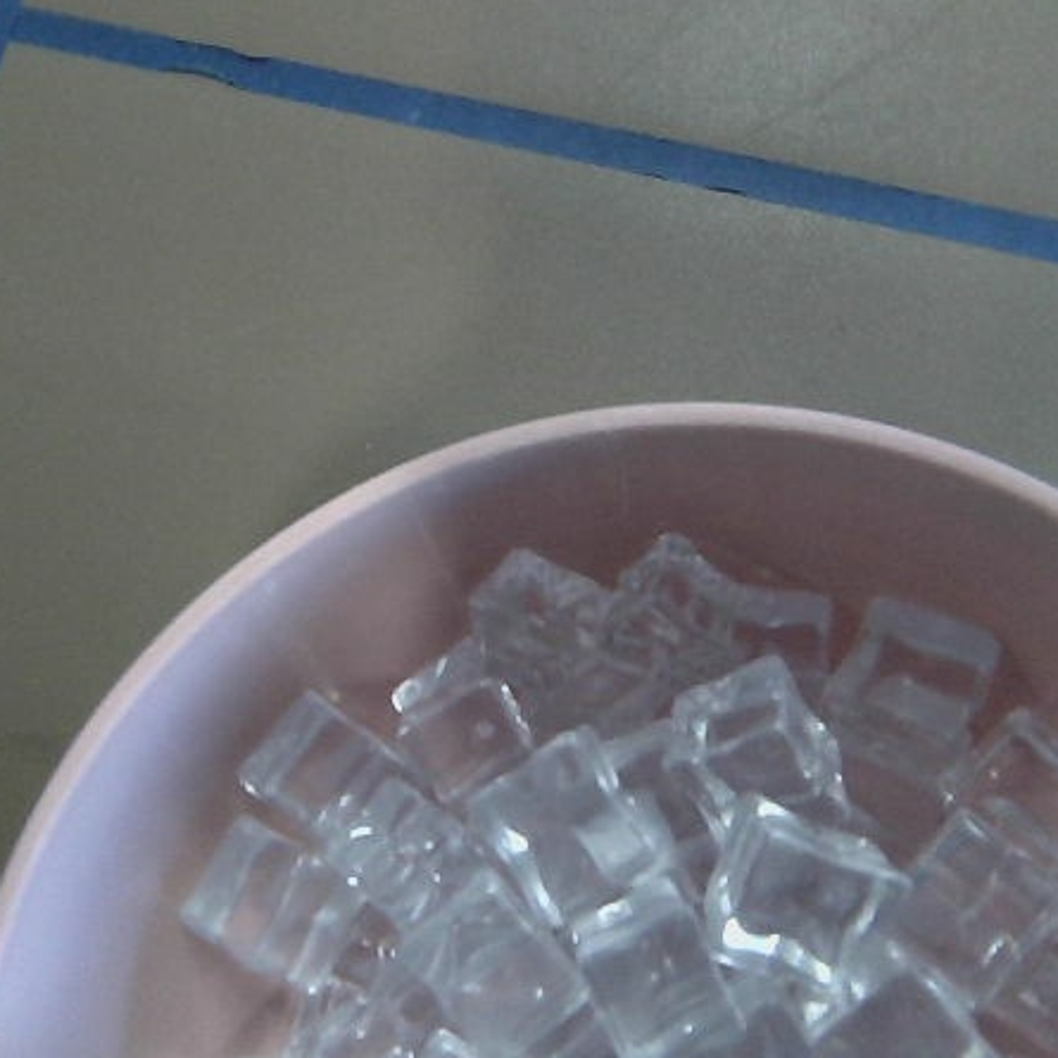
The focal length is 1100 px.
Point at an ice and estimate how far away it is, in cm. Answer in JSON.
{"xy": [555, 821], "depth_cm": 18.5}
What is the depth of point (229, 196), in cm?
27.1
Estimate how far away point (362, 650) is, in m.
0.197
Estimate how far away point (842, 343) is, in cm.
25.5
